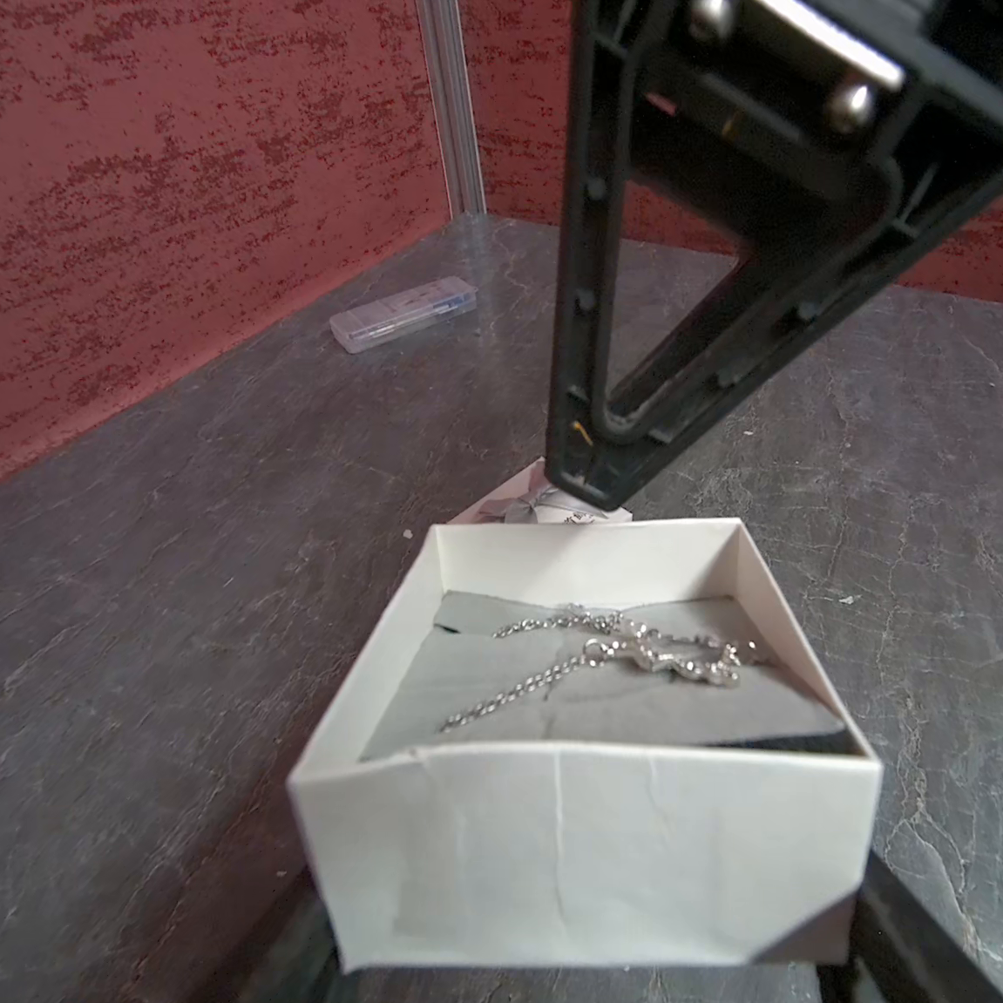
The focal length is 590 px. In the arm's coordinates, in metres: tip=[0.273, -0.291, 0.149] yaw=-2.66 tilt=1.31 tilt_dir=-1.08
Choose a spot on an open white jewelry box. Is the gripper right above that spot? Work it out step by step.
Open white jewelry box: at (572, 856)
Spot straight below the gripper: (587, 847)
Offset right in the image: about -0.001 m
Offset up in the image: about -0.011 m
Image right, in the arm's axes = (cos(yaw), sin(yaw)) = (cos(-2.66), sin(-2.66)) = (-0.886, -0.463)
Image up, in the arm's axes = (-sin(yaw), cos(yaw)) = (0.463, -0.886)
Move = offset right * image right + offset up * image up = -0.001 * (-0.886, -0.463) + (-0.011) * (0.463, -0.886) = (-0.004, 0.010) m
Target = tip + move = (0.273, -0.291) + (-0.004, 0.010) = (0.269, -0.281) m
Distance to move = sqrt((-0.004)^2 + 0.010^2) = 0.011 m
Lined up (within 0.02 m)? 0.011 < 0.02, so yes
